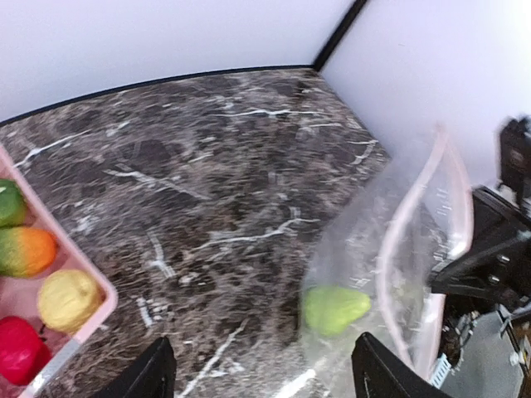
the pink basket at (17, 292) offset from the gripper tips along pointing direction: 4.8 in
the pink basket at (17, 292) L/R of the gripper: left
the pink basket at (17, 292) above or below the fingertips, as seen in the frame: above
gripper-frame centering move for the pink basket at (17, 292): left 12.0 in / down 4.8 in
